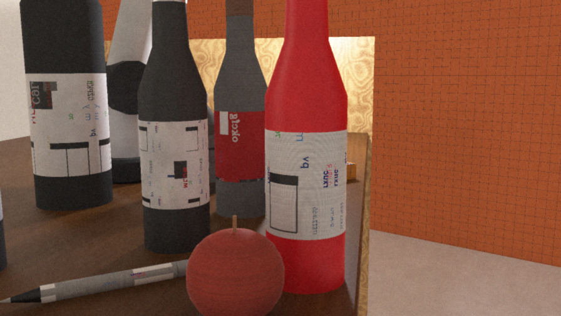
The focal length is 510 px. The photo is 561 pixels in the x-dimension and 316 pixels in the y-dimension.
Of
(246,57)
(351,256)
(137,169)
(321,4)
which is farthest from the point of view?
(137,169)

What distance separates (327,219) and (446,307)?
216.6cm

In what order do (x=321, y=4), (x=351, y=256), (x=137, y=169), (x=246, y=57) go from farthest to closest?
(x=137, y=169)
(x=246, y=57)
(x=351, y=256)
(x=321, y=4)

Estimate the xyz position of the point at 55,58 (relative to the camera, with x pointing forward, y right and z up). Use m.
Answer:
(0.556, -0.245, 0.108)

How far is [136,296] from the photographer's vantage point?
359 mm

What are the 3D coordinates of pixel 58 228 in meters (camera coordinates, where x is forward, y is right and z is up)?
(0.518, -0.225, -0.072)

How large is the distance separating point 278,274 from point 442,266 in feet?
8.802

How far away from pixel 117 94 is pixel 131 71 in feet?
0.126

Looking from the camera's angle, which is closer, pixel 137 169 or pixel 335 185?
pixel 335 185

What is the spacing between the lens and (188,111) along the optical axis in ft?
1.408

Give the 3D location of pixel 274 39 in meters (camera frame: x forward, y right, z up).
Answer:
(1.351, -0.016, 0.312)

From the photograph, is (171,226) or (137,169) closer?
(171,226)

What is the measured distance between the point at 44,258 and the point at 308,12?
0.301m

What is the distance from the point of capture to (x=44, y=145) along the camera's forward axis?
0.573m

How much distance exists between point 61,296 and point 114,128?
41.3 centimetres

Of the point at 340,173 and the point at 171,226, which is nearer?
the point at 340,173

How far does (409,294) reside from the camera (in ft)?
8.003

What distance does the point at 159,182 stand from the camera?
434 millimetres

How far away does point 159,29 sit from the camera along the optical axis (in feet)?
1.403

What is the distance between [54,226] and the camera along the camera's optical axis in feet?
1.727

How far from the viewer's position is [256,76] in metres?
0.539

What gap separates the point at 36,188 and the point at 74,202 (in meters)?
0.053

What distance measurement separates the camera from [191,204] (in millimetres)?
442
